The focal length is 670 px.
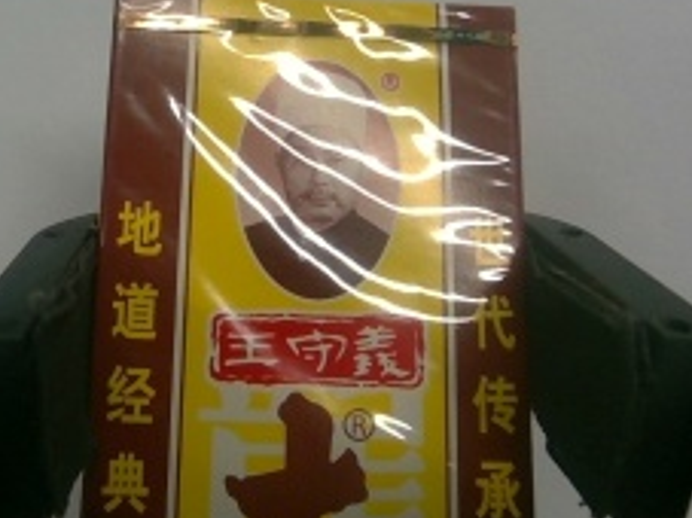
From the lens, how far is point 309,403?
83 millimetres

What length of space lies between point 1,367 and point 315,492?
40mm

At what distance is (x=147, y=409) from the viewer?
0.080 metres

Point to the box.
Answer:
(318, 300)

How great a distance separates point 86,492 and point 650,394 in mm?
64

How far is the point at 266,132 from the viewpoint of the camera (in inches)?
3.44

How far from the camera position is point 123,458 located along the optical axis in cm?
7.9

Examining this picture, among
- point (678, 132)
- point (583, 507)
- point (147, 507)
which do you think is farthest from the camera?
point (678, 132)

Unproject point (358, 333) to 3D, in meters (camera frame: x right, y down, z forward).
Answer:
(0.001, 0.009, 0.086)

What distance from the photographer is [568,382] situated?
8.4 cm

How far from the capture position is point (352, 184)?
0.289ft

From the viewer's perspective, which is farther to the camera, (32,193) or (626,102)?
(626,102)

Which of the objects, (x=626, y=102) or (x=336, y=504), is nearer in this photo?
(x=336, y=504)

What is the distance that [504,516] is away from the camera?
8.6cm

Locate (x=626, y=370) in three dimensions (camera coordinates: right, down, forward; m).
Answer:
(0.028, 0.011, 0.074)

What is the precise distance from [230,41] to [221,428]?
51 millimetres

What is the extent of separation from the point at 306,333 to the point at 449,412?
0.066 feet

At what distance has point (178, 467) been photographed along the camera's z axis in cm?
8.0
